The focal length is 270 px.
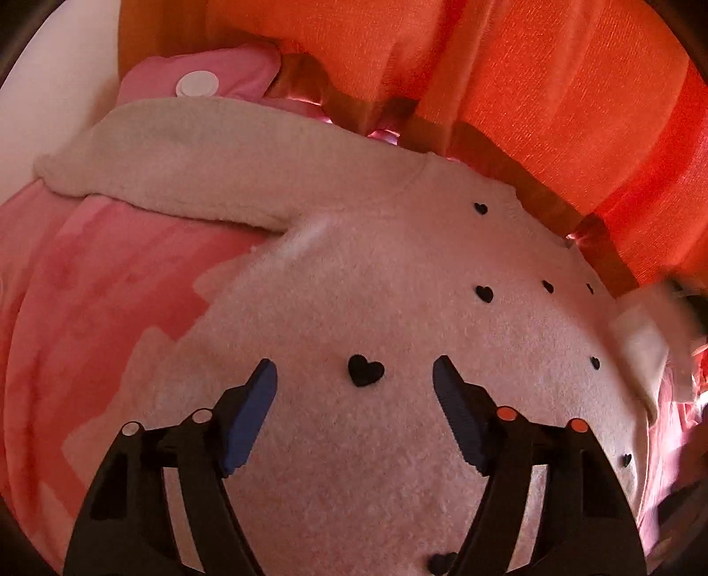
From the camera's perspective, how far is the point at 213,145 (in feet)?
0.775

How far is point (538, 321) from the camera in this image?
0.215 metres

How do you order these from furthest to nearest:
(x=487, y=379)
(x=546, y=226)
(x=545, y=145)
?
(x=546, y=226)
(x=545, y=145)
(x=487, y=379)

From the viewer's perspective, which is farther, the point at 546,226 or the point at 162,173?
the point at 546,226

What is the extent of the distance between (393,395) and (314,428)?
0.047 m

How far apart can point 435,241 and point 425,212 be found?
4.3 centimetres

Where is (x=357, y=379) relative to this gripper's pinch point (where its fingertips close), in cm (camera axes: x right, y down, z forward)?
(0.3, 1.2, 1.4)

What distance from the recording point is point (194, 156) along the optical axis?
0.717ft

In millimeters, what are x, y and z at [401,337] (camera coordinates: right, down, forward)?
(31, 27, 167)

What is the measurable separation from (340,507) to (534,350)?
195 millimetres

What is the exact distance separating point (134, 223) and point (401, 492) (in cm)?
27.1

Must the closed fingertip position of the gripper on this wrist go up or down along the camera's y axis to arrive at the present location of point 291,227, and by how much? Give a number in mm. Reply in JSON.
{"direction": "up", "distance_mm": 83}

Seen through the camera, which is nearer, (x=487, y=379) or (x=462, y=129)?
(x=487, y=379)

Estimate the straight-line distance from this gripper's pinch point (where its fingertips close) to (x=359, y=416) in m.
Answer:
0.030

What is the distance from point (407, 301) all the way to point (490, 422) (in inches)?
4.83

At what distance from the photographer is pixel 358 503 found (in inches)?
4.13

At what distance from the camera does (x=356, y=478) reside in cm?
11.3

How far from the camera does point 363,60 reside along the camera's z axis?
8.96 inches

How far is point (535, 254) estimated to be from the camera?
0.287 metres

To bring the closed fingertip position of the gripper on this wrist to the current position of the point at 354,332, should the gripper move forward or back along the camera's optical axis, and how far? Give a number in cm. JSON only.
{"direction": "forward", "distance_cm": 3.1}

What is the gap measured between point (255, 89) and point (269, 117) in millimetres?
55

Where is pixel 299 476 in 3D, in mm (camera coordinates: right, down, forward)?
(-25, 87, 107)

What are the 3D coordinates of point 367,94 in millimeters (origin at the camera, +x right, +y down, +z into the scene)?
(19, -249, 272)

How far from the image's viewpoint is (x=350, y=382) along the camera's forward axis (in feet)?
0.470

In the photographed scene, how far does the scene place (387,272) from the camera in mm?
195

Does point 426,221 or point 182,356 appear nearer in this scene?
point 182,356

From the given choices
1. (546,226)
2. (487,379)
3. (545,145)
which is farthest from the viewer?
(546,226)
